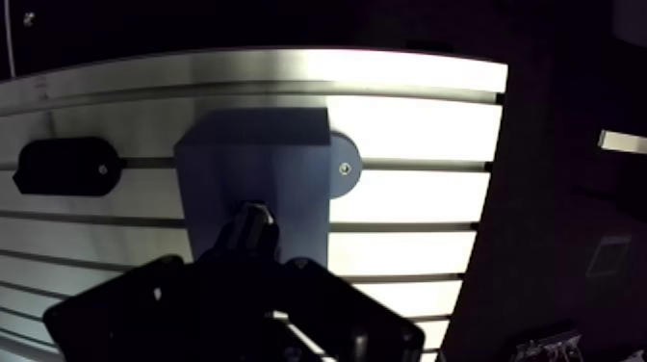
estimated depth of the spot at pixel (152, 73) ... 0.2 m.
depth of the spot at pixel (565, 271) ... 1.5 m.
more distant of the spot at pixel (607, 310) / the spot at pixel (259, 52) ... The spot at pixel (607, 310).
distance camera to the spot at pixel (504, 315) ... 1.6 m.
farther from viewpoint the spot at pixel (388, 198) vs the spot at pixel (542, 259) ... The spot at pixel (542, 259).
